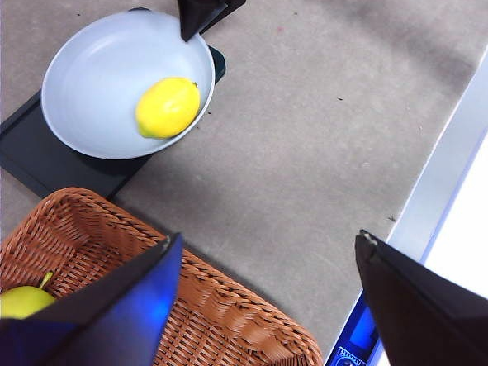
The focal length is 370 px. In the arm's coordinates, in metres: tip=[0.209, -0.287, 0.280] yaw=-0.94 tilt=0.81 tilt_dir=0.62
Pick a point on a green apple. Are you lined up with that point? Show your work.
Green apple: at (20, 300)
Spot straight below the gripper: (270, 313)
Offset right in the picture: about -0.205 m
Offset up in the picture: about 0.005 m
Picture right, in the arm's axes = (cos(yaw), sin(yaw)) = (cos(-0.94), sin(-0.94)) = (0.590, -0.808)
Picture up, in the arm's axes = (-sin(yaw), cos(yaw)) = (0.808, 0.590)
Move = offset right * picture right + offset up * picture up = -0.205 * (0.590, -0.808) + 0.005 * (0.808, 0.590) = (-0.117, 0.169) m
Goal = tip + move = (0.209, -0.287) + (-0.117, 0.169) = (0.092, -0.118) m
Length of the move = sqrt((-0.117)^2 + 0.169^2) = 0.206 m
Lined up (within 0.02 m)? 0.206 >= 0.02, so no
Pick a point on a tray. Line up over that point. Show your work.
Tray: at (34, 156)
Spot straight below the gripper: (270, 313)
Offset right in the picture: about -0.269 m
Offset up in the picture: about 0.171 m
Picture right, in the arm's axes = (cos(yaw), sin(yaw)) = (cos(-0.94), sin(-0.94)) = (0.590, -0.808)
Picture up, in the arm's axes = (-sin(yaw), cos(yaw)) = (0.808, 0.590)
Move = offset right * picture right + offset up * picture up = -0.269 * (0.590, -0.808) + 0.171 * (0.808, 0.590) = (-0.021, 0.318) m
Goal = tip + move = (0.209, -0.287) + (-0.021, 0.318) = (0.188, 0.031) m
Length of the move = sqrt((-0.021)^2 + 0.318^2) = 0.319 m
Already lined up (within 0.02 m)? 0.319 >= 0.02, so no
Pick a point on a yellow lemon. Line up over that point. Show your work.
Yellow lemon: at (168, 106)
Spot straight below the gripper: (270, 313)
Offset right in the picture: about -0.108 m
Offset up in the picture: about 0.204 m
Picture right, in the arm's axes = (cos(yaw), sin(yaw)) = (cos(-0.94), sin(-0.94)) = (0.590, -0.808)
Picture up, in the arm's axes = (-sin(yaw), cos(yaw)) = (0.808, 0.590)
Move = offset right * picture right + offset up * picture up = -0.108 * (0.590, -0.808) + 0.204 * (0.808, 0.590) = (0.101, 0.208) m
Goal = tip + move = (0.209, -0.287) + (0.101, 0.208) = (0.310, -0.079) m
Length of the move = sqrt(0.101^2 + 0.208^2) = 0.231 m
Already lined up (within 0.02 m)? 0.231 >= 0.02, so no
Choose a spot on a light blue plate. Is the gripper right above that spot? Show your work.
Light blue plate: at (90, 68)
Spot straight below the gripper: (270, 313)
Offset right in the picture: about -0.226 m
Offset up in the picture: about 0.291 m
Picture right, in the arm's axes = (cos(yaw), sin(yaw)) = (cos(-0.94), sin(-0.94)) = (0.590, -0.808)
Picture up, in the arm's axes = (-sin(yaw), cos(yaw)) = (0.808, 0.590)
Move = offset right * picture right + offset up * picture up = -0.226 * (0.590, -0.808) + 0.291 * (0.808, 0.590) = (0.102, 0.354) m
Goal = tip + move = (0.209, -0.287) + (0.102, 0.354) = (0.311, 0.067) m
Length of the move = sqrt(0.102^2 + 0.354^2) = 0.368 m
Lined up (within 0.02 m)? 0.368 >= 0.02, so no
